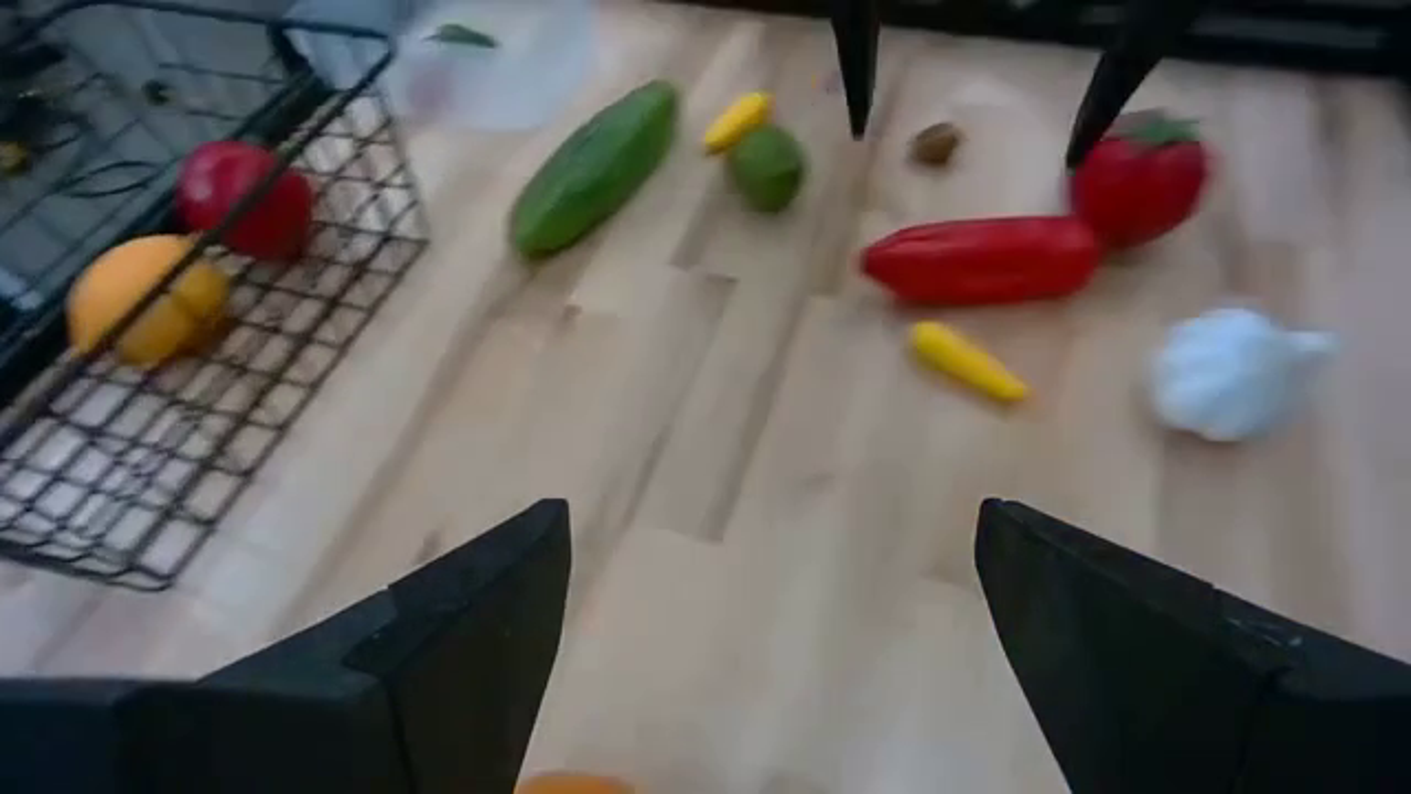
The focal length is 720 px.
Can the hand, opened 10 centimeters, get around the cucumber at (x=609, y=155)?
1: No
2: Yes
2

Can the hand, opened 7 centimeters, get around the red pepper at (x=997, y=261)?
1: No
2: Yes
2

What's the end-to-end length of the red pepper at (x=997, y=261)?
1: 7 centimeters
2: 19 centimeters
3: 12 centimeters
3

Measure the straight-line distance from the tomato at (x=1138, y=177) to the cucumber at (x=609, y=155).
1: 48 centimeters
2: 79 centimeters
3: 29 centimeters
3

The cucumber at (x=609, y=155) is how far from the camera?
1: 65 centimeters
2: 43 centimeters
2

